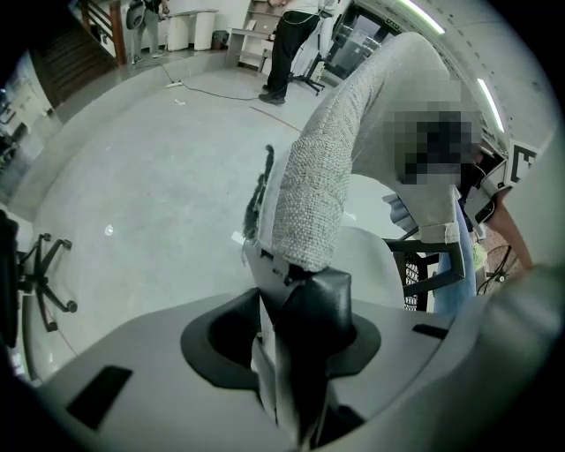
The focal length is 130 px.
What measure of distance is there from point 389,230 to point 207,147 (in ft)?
6.07

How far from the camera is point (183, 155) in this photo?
731 mm

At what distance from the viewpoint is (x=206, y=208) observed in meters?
0.69

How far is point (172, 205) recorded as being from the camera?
632 millimetres

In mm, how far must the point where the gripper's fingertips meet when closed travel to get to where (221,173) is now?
867

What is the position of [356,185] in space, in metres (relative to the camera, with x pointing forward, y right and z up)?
(1.232, 0.744, 0.393)

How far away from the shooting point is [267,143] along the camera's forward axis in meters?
0.97

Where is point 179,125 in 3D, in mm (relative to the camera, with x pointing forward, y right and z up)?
(784, -837, 807)

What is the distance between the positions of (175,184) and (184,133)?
0.48m

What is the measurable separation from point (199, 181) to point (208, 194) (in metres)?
0.12

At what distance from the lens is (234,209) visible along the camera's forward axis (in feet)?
2.43

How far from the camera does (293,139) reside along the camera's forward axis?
1.08 meters

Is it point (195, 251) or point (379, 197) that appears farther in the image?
point (379, 197)

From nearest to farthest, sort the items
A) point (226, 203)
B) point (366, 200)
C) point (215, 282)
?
point (215, 282) → point (226, 203) → point (366, 200)

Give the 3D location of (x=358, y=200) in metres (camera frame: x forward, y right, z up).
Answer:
(1.170, 0.726, 0.227)

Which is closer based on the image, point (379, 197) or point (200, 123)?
point (200, 123)

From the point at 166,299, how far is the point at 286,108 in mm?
1993

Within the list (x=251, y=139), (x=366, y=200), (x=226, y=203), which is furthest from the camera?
(x=366, y=200)

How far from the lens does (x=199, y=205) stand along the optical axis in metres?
0.68

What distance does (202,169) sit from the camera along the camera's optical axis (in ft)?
2.46

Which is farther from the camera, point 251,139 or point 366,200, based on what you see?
point 366,200

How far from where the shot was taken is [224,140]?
0.86 meters

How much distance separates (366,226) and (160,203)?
154.4 centimetres

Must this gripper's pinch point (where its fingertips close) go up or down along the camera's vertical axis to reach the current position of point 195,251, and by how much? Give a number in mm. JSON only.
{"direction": "down", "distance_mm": 83}

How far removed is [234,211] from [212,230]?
163 millimetres

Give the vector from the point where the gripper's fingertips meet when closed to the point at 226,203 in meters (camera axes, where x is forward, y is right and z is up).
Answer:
(0.626, -0.331, 0.175)

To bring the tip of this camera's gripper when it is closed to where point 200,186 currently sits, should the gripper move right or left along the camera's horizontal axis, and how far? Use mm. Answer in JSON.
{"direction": "left", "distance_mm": 496}
